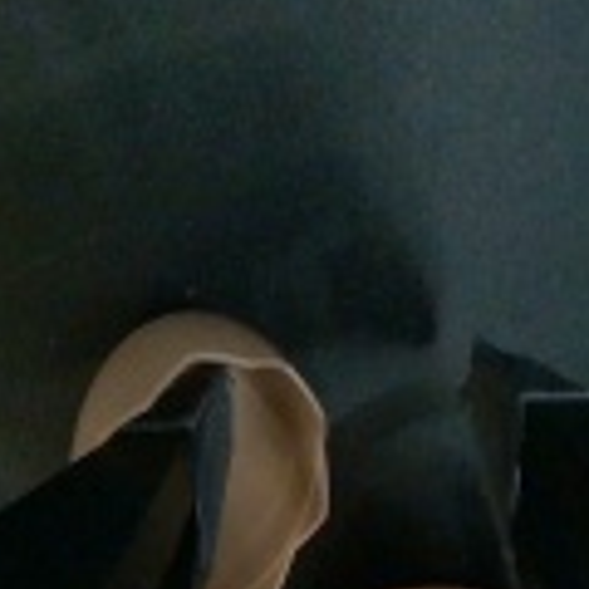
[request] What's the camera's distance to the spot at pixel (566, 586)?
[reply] 11.5 cm.
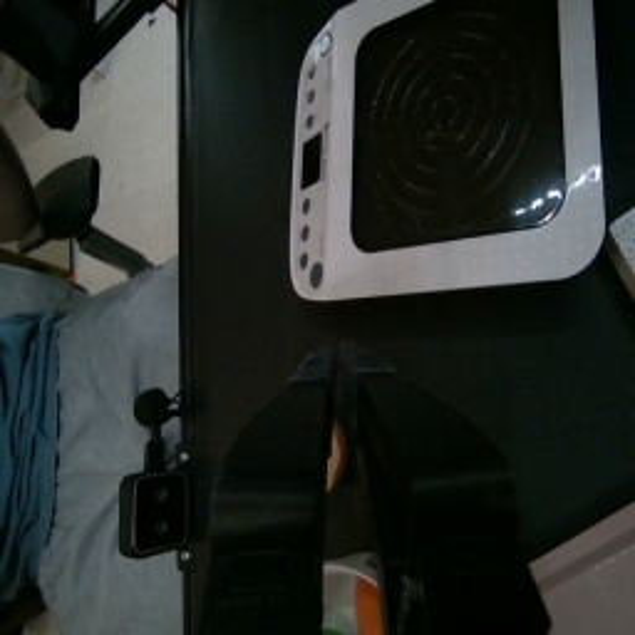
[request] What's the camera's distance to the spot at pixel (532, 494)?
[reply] 20.0 cm.
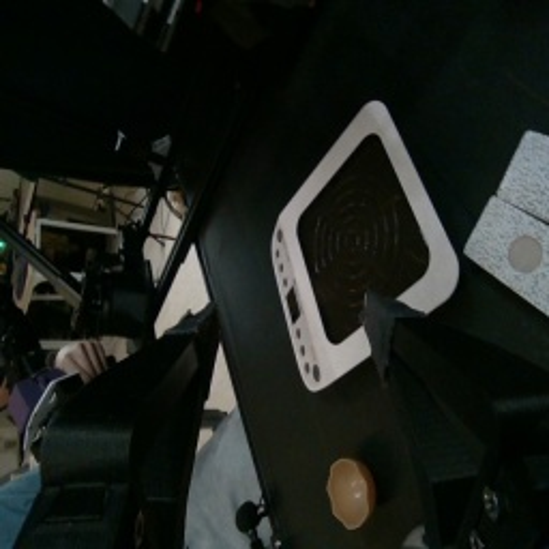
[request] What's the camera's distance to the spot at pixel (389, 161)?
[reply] 28.8 cm.
